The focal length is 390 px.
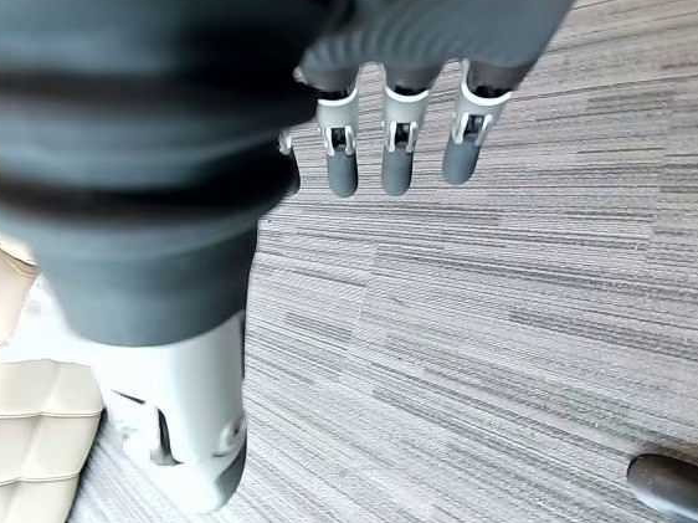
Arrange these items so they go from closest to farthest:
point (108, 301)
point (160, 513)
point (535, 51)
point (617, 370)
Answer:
point (108, 301) → point (535, 51) → point (617, 370) → point (160, 513)

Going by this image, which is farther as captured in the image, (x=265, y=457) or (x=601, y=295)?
(x=265, y=457)

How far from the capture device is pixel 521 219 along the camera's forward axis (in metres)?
0.713

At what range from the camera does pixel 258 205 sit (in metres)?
0.065

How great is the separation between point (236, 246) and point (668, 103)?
31.33 inches

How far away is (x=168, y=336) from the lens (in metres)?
0.069

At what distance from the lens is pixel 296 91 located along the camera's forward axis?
0.064 metres

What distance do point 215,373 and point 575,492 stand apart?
658mm

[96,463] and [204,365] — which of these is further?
[96,463]

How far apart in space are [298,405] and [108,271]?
2.819 feet

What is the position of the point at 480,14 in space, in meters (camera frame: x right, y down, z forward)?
(0.024, -0.045, 0.076)

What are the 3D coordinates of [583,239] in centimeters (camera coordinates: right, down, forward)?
(36.6, -3.4, 65.0)

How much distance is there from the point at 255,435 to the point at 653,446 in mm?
730

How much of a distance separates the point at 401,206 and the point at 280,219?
0.370 m

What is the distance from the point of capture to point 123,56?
47 mm

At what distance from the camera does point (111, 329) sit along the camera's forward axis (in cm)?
6.6

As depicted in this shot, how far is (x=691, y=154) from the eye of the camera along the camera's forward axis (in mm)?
604

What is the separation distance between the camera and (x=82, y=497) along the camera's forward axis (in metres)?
1.179

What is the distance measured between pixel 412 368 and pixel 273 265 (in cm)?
47.3

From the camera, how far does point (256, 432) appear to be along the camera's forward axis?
89.5 cm

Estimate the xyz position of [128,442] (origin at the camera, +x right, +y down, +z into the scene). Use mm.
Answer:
(-49, 41, 84)

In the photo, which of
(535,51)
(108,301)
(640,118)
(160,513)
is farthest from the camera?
(160,513)

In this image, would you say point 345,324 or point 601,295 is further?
point 345,324
